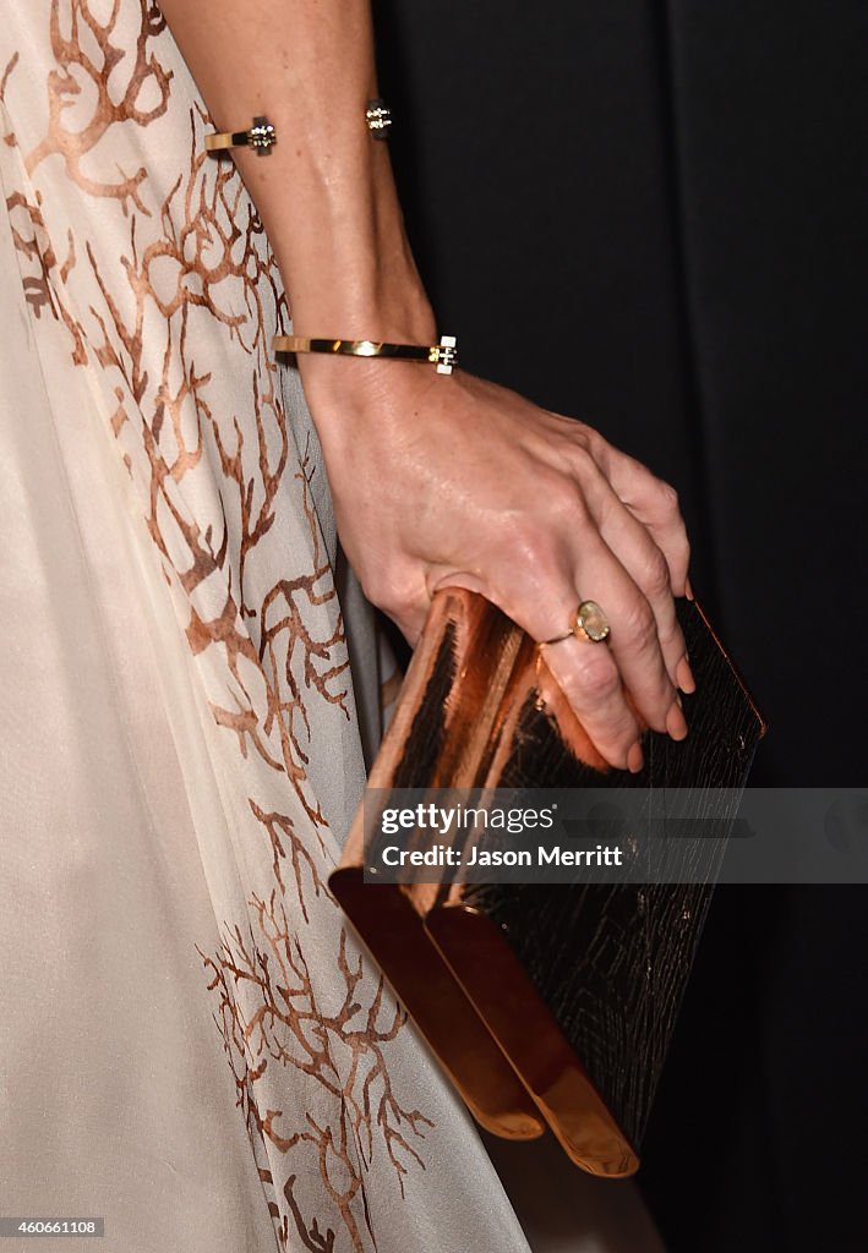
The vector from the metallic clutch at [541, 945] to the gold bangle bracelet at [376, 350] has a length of 21.6 cm.
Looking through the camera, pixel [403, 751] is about 60.8 cm away.
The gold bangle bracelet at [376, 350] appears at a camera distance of 69.7 cm.
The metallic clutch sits 61.1 cm from the camera.
